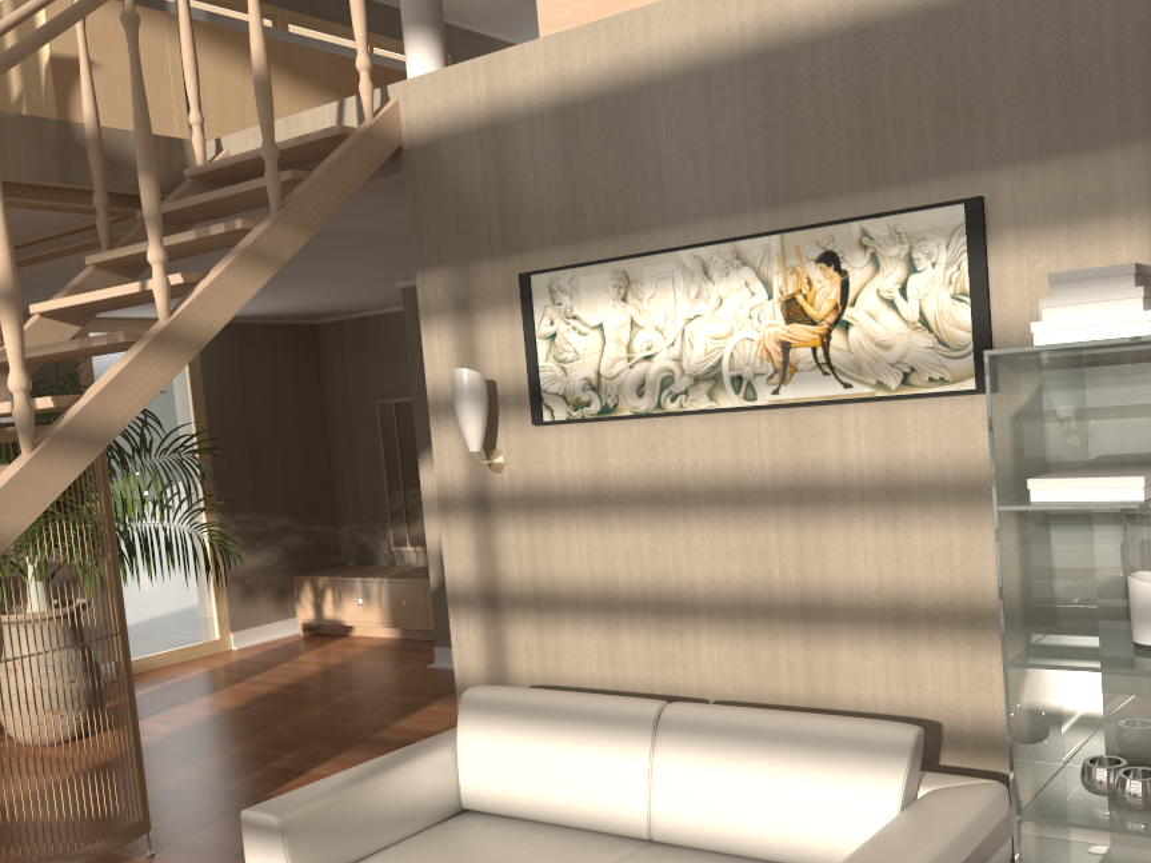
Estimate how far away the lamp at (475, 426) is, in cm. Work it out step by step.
Endpoints: (468, 368), (492, 472)
Physical size ≈ 35.1 cm
Size in the image = √((492 - 468)² + (472 - 368)²) = 107 px
Focal length ≈ 1180 px
Distance from the camera = focal length · physical size / size in the image = 1180 · 35.1 / 107 = 387.1 cm
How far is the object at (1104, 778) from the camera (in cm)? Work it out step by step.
Endpoints: (1082, 764), (1128, 764)
Physical size ≈ 9.9 cm
Size in the image = 1128 - 1082 = 46 px
Distance from the camera = focal length · physical size / size in the image = 1180 · 9.9 / 46 = 254.0 cm
